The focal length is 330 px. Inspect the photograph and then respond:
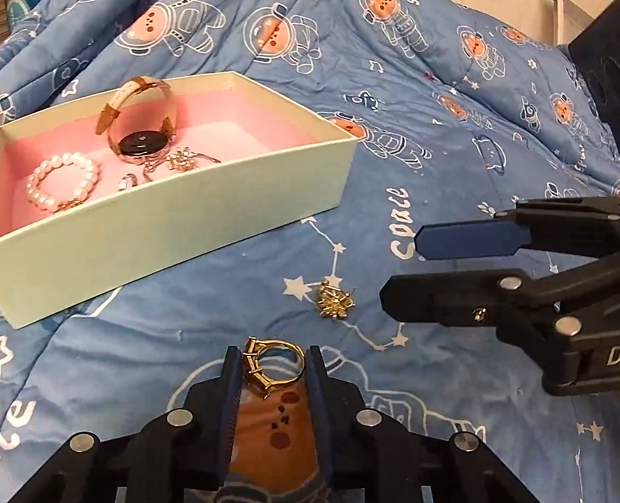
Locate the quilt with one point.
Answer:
(166,332)

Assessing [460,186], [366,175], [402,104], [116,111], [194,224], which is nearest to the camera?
[194,224]

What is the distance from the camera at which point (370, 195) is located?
0.730ft

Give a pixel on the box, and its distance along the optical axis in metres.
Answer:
(166, 236), 0.132 metres

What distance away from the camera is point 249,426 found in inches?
4.01

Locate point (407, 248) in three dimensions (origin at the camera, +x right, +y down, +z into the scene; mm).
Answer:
(59, -2, 191)

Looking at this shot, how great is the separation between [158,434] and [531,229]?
169 mm

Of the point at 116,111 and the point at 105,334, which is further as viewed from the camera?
the point at 116,111

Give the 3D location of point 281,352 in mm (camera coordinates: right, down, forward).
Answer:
(-11, 41, 128)

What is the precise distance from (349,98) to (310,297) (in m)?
0.300

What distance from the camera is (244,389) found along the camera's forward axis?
112 millimetres

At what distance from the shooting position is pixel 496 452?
0.107m

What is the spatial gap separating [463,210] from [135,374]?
24.6 cm

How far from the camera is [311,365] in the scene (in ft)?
0.356

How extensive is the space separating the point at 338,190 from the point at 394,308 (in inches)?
3.82

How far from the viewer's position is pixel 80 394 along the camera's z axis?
0.091 m

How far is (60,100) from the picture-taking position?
8.84 inches

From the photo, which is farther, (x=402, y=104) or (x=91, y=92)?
(x=402, y=104)

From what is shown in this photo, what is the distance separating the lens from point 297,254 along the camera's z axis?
0.171 m
